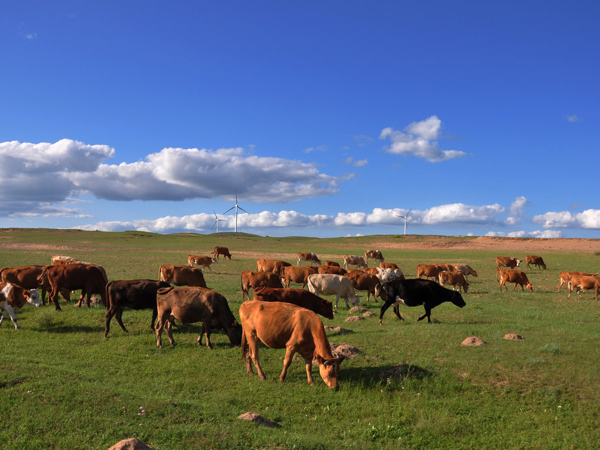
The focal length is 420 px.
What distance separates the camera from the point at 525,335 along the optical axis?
12411mm

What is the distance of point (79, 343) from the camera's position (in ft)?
37.7

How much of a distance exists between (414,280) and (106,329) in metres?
9.74

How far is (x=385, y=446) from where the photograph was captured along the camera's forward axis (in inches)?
263

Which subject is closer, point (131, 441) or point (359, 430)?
point (131, 441)

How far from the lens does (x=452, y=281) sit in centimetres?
2321

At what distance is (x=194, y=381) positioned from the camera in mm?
8792

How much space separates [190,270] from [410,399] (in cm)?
1379

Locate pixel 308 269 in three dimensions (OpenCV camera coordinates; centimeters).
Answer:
(45, 226, 2142)

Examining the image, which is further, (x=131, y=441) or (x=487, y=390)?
(x=487, y=390)

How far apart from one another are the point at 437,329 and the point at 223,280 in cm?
1676

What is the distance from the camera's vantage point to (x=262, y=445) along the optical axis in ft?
19.9

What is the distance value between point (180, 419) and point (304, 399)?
94.8 inches

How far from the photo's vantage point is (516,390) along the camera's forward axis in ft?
28.0

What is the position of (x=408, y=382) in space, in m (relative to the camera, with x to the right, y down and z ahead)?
(2.27, 3.28, 8.71)

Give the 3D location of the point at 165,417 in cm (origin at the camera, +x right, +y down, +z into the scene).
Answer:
(-216, 309, 682)

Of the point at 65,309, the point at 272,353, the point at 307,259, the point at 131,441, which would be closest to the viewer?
the point at 131,441

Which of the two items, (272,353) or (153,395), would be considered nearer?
(153,395)

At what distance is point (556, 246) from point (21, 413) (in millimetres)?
84928

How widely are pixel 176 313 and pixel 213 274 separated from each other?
21471 millimetres

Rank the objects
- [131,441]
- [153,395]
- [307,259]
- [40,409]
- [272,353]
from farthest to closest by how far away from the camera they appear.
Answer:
1. [307,259]
2. [272,353]
3. [153,395]
4. [40,409]
5. [131,441]

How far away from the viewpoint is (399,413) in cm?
767

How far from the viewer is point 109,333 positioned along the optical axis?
488 inches
